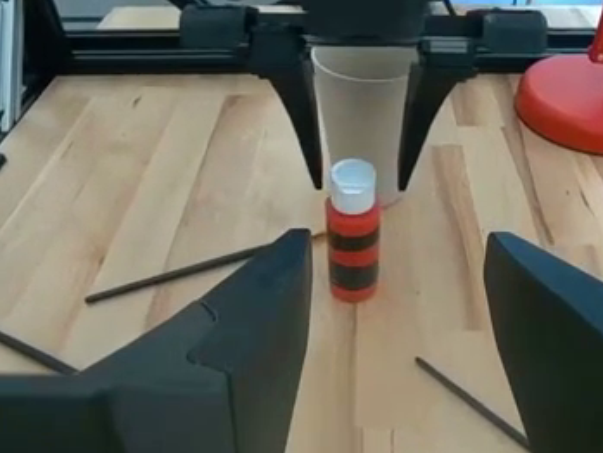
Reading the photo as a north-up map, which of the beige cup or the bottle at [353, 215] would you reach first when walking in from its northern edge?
the beige cup
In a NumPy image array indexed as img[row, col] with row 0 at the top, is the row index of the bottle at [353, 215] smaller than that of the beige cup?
no
